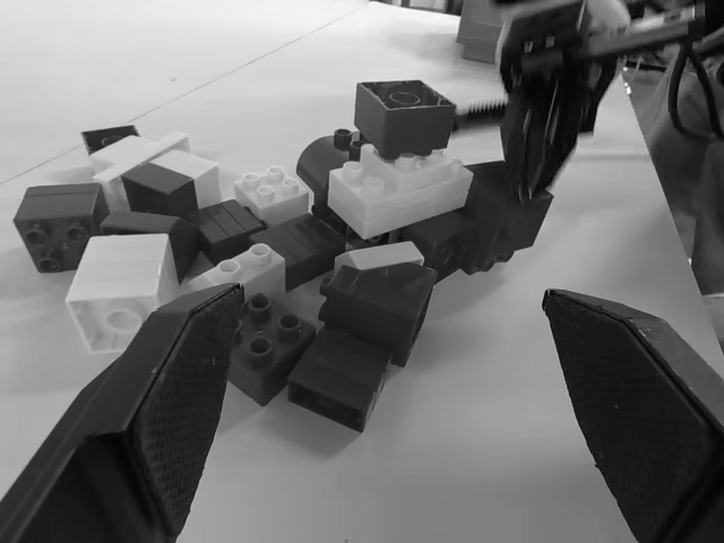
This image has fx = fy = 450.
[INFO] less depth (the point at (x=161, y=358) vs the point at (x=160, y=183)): the point at (x=161, y=358)
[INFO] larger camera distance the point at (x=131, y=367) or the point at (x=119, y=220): the point at (x=119, y=220)
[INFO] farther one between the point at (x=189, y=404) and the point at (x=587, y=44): the point at (x=587, y=44)
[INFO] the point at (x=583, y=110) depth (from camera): 18.5 centimetres
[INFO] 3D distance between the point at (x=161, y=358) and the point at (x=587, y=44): 19.0 centimetres
